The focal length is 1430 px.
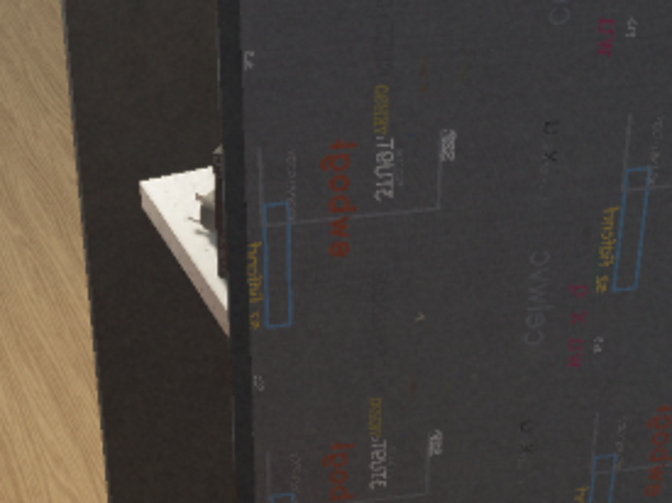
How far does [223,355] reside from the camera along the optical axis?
5.935 ft

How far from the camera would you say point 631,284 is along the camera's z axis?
26.47 inches

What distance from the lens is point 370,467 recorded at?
2.296 ft

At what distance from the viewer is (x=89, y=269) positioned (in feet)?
5.46

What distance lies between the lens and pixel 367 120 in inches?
23.62
